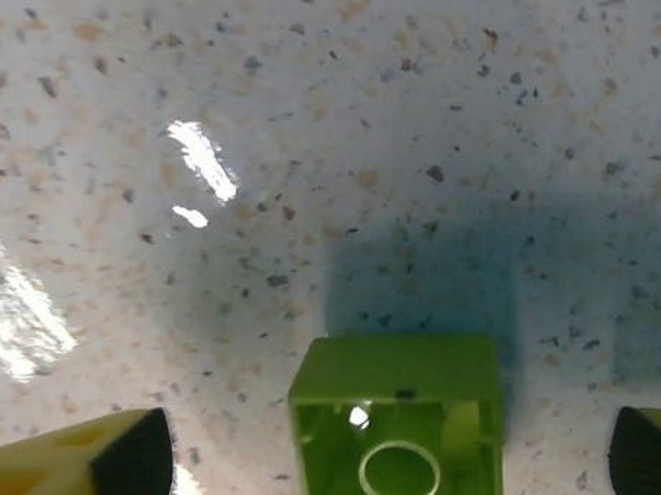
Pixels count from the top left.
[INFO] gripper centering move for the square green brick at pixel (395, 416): 0.1 centimetres to the right / 0.6 centimetres up
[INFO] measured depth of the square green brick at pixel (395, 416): 8.9 centimetres
